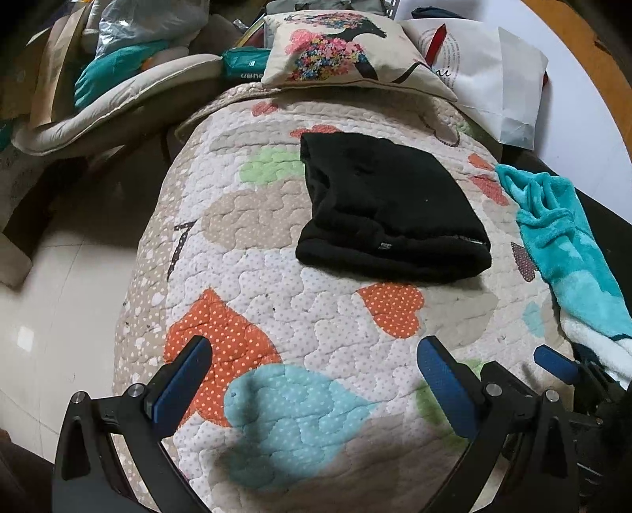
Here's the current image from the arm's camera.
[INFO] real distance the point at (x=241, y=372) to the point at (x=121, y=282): 60 cm
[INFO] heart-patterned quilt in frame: True
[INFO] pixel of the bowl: No bowl in view
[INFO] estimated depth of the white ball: No white ball visible
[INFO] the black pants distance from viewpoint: 18 cm
